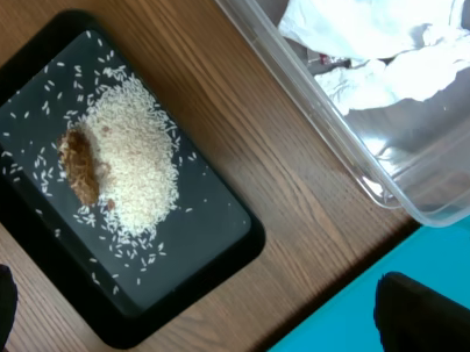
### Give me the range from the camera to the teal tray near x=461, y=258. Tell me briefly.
Somewhere near 35.5 centimetres.

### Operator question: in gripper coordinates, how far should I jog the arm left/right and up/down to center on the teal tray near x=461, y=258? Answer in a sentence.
The alignment correction needed for the teal tray near x=461, y=258 in the end effector's frame is 25.0 centimetres to the right and 17.3 centimetres down.

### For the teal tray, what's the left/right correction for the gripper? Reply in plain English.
25.0 centimetres to the right to line up with the teal tray.

